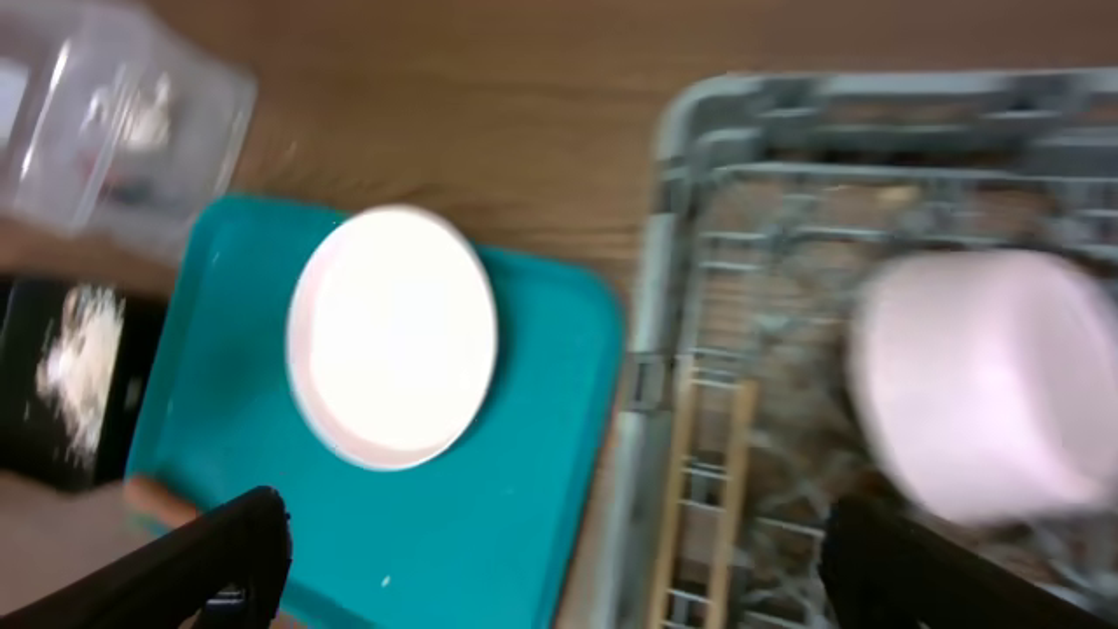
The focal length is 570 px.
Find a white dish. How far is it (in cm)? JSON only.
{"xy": [393, 311], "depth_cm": 42.8}
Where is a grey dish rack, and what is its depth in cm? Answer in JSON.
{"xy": [832, 172], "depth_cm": 31.6}
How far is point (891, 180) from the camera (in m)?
0.313
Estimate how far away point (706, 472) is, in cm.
32.5
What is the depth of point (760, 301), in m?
0.335
